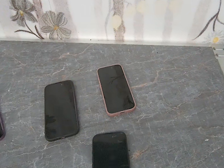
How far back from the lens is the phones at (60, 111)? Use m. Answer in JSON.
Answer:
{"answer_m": 0.461}
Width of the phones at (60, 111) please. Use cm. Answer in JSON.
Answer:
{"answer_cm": 7.7}
